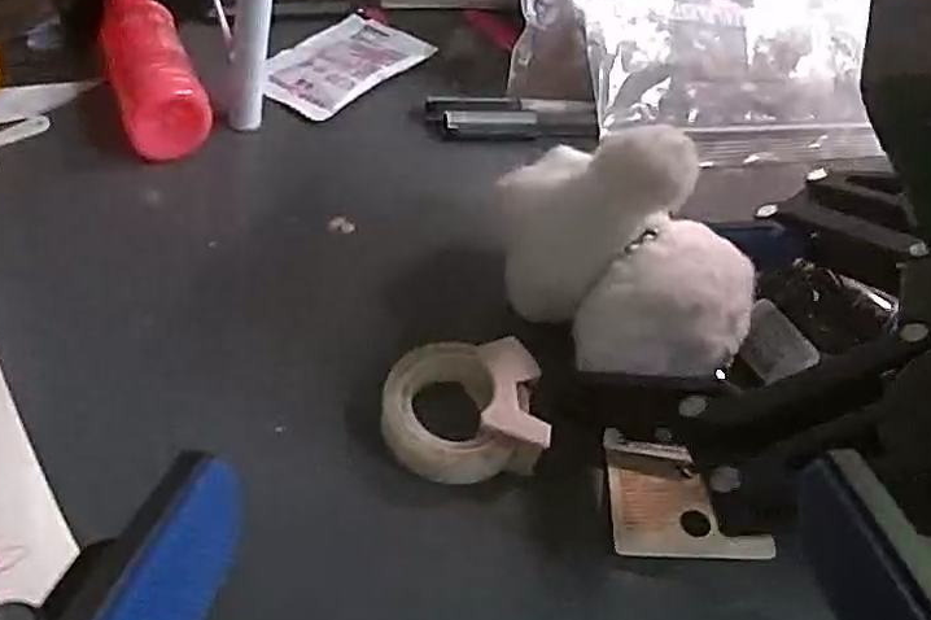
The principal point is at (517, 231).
**With axes x right, y up, z backward, give the vector in millimeters that goes from the camera to the white plush toy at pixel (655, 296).**
(39, -16, -227)

**Taking the camera as the origin, where is the red bottle? Express it as x, y, z in millimeters along x right, y up, z backward.**
(-124, 46, -259)

